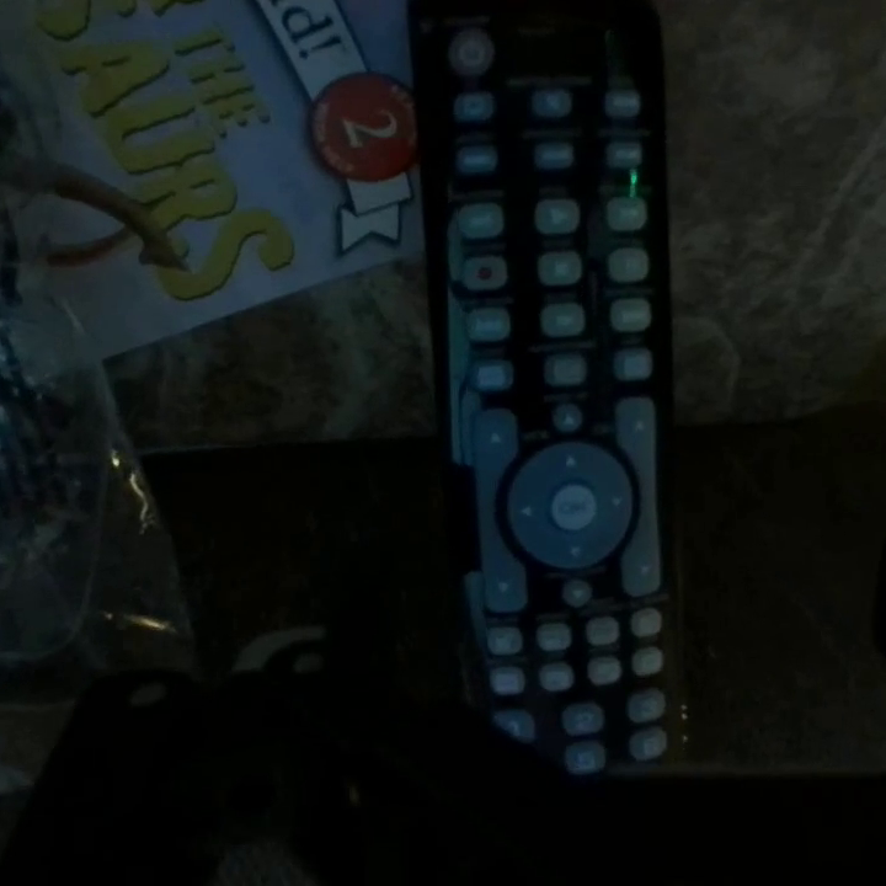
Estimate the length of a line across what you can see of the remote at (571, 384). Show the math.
Physical size ≈ 4.7 cm
Edges: (437, 390), (671, 380)
Size in pixels = sqrt((671 - 437)^2 + (390 - 380)^2) = 234 px
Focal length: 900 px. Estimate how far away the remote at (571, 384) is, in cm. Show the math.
Depth = focal length * physical size / size in pixels = 900 * 4.7 / 234 = 18.1 cm
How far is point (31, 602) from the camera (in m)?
0.192
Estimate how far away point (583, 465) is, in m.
0.176
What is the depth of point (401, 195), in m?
0.213
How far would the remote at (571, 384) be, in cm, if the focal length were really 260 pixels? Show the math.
Depth = focal length * physical size / size in pixels = 260 * 4.7 / 234 = 5.2 cm
